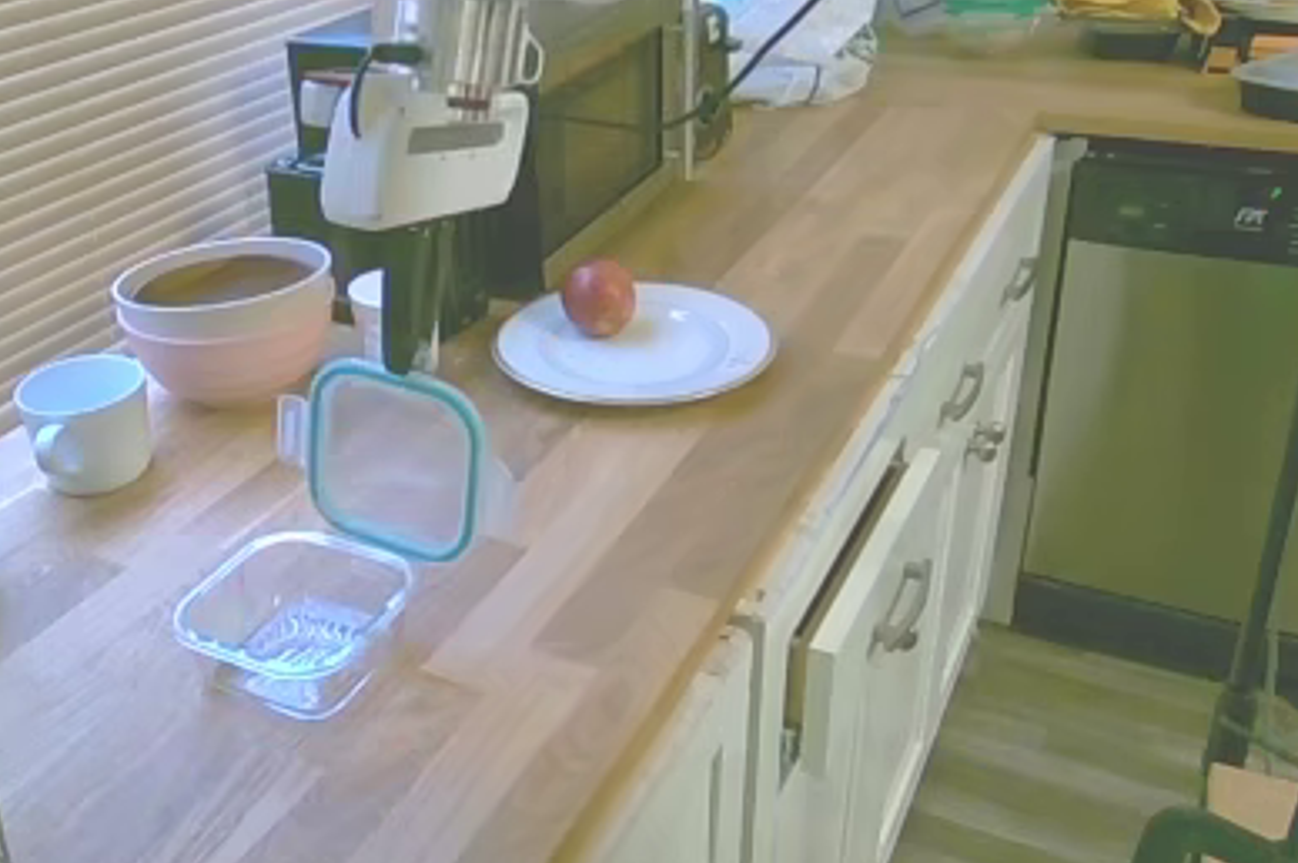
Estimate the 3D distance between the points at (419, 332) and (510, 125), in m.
0.148
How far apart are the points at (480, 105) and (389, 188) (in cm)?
9.0
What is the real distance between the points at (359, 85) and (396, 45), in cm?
6.4
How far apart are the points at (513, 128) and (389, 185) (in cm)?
16.4
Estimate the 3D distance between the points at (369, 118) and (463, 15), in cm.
8.5
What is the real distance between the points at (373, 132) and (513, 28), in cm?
11.4
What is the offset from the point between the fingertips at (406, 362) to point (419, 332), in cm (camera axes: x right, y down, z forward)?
0.9, -1.8, -2.0
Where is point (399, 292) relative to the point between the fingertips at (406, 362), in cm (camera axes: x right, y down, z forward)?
-0.3, -4.2, -2.5
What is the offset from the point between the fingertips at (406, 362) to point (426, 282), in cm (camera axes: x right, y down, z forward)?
1.3, -4.8, -2.7
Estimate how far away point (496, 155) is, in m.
0.831
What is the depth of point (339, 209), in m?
0.707
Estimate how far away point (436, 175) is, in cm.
75.7
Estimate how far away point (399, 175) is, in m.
0.715
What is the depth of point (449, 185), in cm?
77.7
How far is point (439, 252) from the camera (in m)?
0.803
